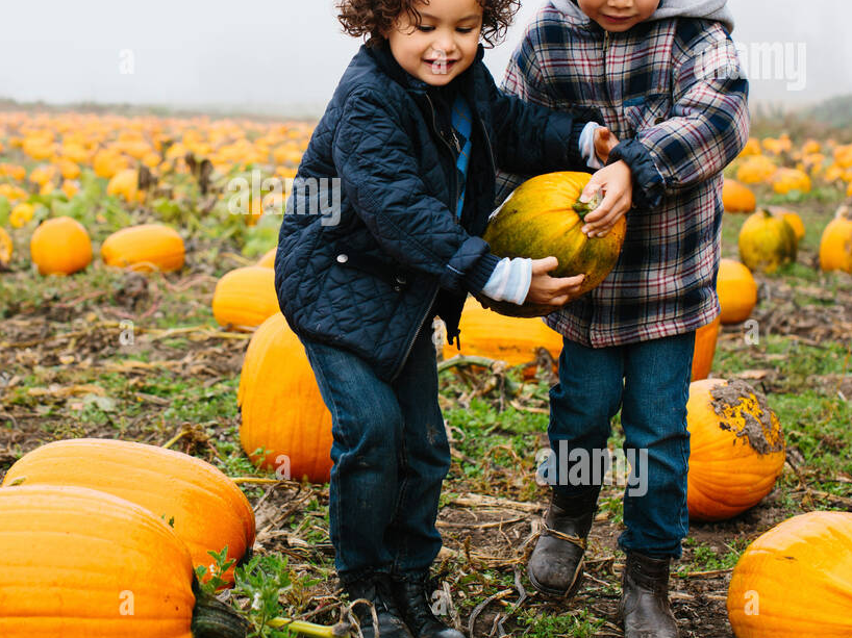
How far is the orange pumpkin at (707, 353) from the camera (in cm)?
499.2
